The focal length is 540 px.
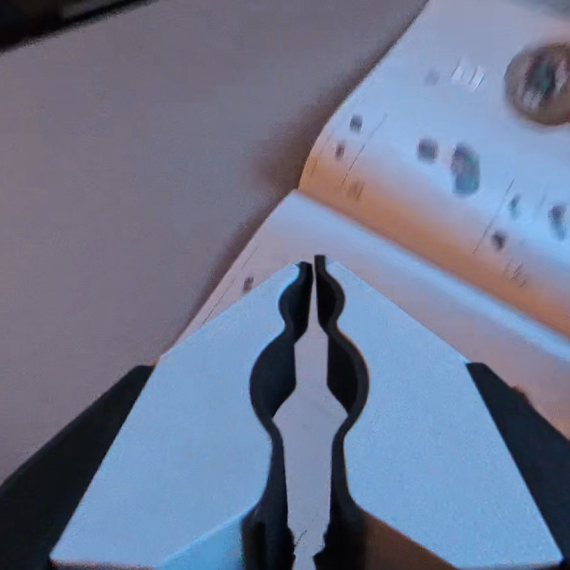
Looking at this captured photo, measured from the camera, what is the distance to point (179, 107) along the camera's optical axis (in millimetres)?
309

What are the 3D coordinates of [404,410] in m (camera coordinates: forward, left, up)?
(0.084, -0.020, -0.020)

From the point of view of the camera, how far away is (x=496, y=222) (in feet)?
0.836

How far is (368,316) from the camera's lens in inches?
4.24

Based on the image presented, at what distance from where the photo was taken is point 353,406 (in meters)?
0.100

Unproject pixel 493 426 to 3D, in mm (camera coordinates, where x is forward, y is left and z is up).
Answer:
(80, -33, -22)

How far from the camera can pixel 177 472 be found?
7.6cm

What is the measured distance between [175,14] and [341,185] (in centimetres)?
16.3

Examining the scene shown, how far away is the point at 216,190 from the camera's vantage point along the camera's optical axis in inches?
11.21

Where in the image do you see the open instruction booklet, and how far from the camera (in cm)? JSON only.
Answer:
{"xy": [509, 171], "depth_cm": 27.2}

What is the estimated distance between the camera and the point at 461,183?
0.868 feet

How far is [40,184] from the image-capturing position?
0.291 meters
